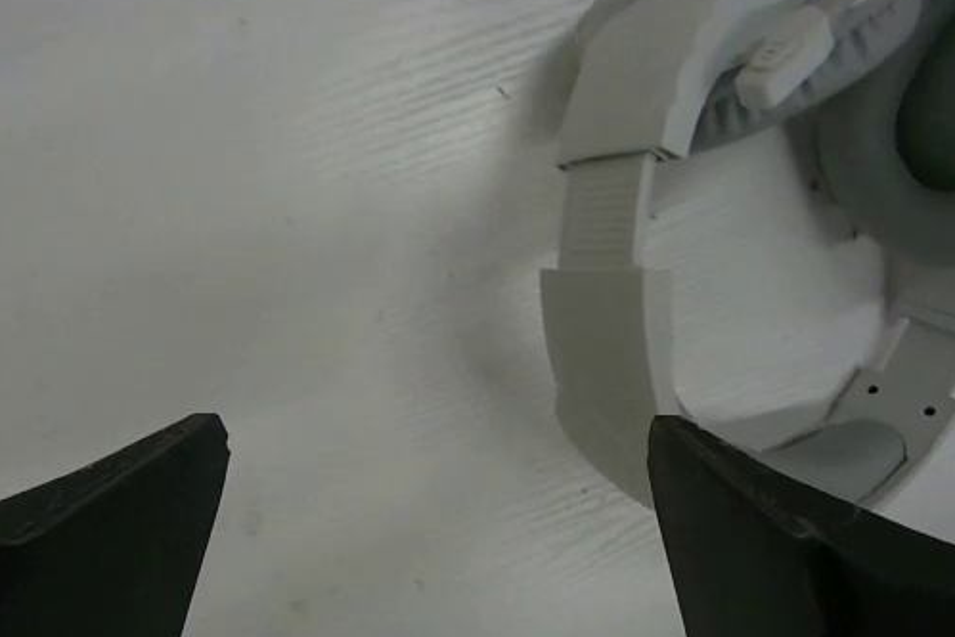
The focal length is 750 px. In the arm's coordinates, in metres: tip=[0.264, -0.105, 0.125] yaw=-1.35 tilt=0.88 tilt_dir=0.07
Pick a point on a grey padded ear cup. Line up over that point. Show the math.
Grey padded ear cup: pixel (954, 148)
Where the gripper would land: (400, 388)
Gap right in the picture ≈ 0.176 m
Gap up in the picture ≈ 0.078 m
Picture right, in the arm's axes = (cos(yaw), sin(yaw)) = (cos(-1.35), sin(-1.35)) = (0.219, -0.976)
Picture up, in the arm's axes = (-sin(yaw), cos(yaw)) = (0.976, 0.219)
Move = gap right · picture right + gap up · picture up = 0.176 · (0.219, -0.976) + 0.078 · (0.976, 0.219) = (0.115, -0.155) m
New position = tip + move = (0.264, -0.105) + (0.115, -0.155) = (0.379, -0.260) m
Distance to move = √(0.115² + (-0.155)²) = 0.193 m
Lined up before moving (within 0.02 m)? 0.193 ≥ 0.02, so no
